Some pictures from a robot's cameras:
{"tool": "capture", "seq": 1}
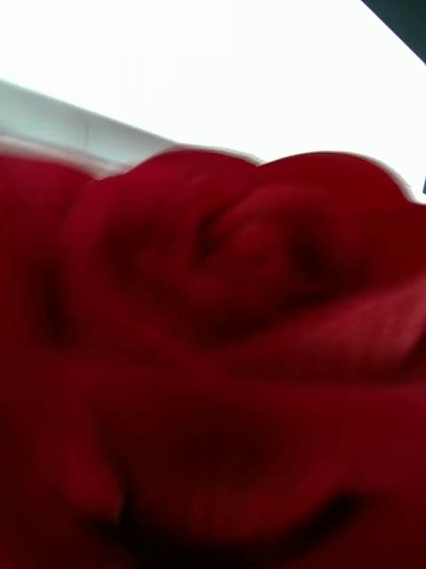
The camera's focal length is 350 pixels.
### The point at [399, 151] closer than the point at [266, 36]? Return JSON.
{"result": false}

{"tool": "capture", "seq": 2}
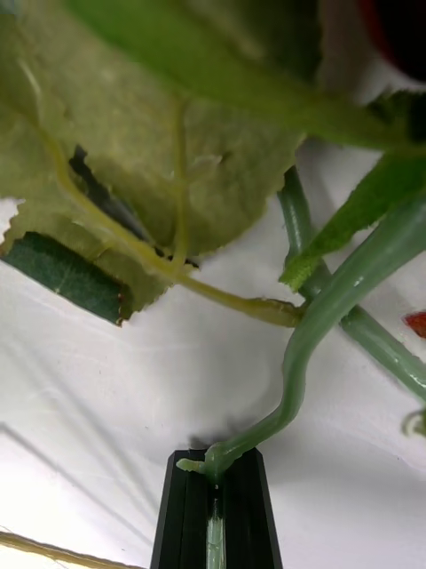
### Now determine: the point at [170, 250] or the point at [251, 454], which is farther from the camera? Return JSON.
{"result": "point at [251, 454]"}

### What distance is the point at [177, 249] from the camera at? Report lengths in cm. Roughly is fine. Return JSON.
{"result_cm": 7}

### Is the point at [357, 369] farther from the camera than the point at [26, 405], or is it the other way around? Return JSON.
{"result": "point at [26, 405]"}

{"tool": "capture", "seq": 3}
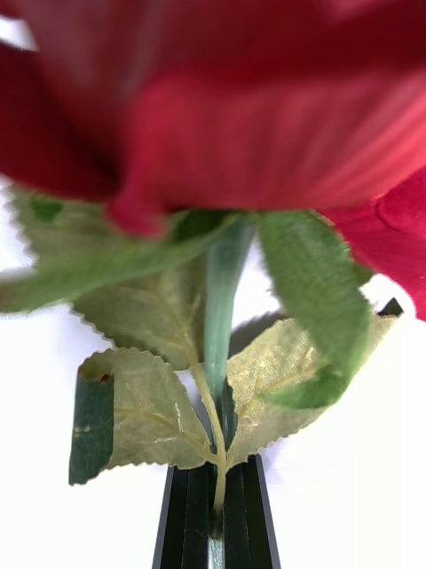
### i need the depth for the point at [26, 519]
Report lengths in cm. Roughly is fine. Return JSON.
{"result_cm": 13}

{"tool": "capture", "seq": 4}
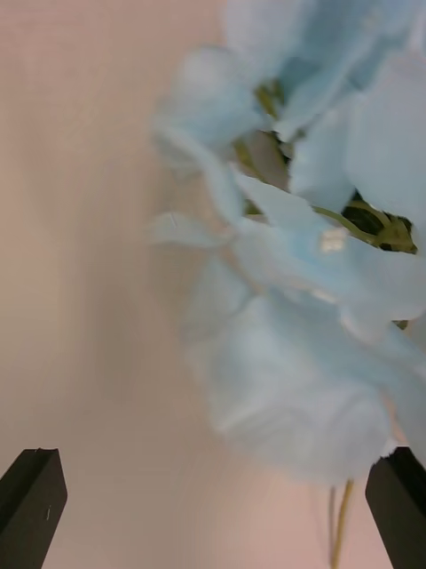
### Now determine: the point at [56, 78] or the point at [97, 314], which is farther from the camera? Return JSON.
{"result": "point at [97, 314]"}

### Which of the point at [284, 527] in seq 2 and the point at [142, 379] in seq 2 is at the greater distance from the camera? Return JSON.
{"result": "point at [284, 527] in seq 2"}

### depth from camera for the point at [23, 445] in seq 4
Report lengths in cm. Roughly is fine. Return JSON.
{"result_cm": 21}

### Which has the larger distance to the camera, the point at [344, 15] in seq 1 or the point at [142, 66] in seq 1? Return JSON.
{"result": "point at [344, 15] in seq 1"}

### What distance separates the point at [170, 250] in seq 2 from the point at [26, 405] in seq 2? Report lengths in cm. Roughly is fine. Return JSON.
{"result_cm": 8}

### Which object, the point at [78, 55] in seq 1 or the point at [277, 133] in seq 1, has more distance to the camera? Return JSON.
{"result": "point at [277, 133] in seq 1"}

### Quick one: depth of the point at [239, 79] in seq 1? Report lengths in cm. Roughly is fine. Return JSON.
{"result_cm": 22}

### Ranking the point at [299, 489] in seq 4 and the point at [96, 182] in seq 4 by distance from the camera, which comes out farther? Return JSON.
{"result": "point at [299, 489] in seq 4"}

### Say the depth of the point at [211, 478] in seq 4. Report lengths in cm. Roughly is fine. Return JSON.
{"result_cm": 20}

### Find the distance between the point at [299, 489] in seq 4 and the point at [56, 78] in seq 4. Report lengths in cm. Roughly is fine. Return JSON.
{"result_cm": 24}

